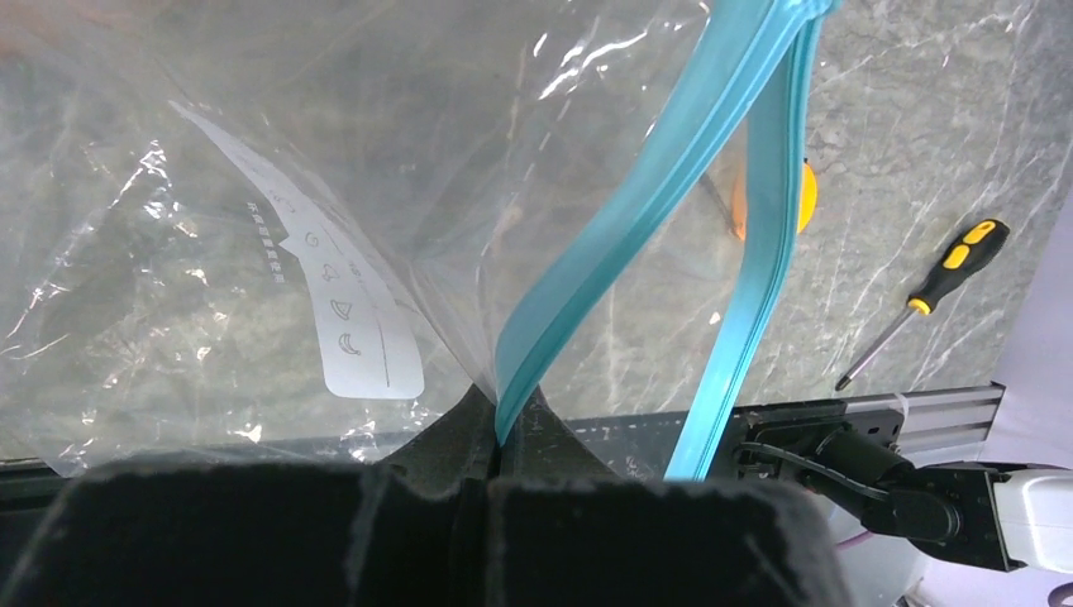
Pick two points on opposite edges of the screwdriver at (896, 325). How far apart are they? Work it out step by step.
Physical span ≈ 19.9 cm
Edge pixels: (835, 387), (1001, 221)
Span in the image = √((1001 - 835)² + (387 - 221)²) = 235 px
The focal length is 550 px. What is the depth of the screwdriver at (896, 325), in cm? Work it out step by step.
Depth = focal length × physical span / span in the image = 550 × 19.9 / 235 = 46.6 cm
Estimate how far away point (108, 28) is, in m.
0.20
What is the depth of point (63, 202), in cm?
21.7
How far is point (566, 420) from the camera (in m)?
0.36
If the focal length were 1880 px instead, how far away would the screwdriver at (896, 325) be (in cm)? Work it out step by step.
Depth = focal length × physical span / span in the image = 1880 × 19.9 / 235 = 159.2 cm
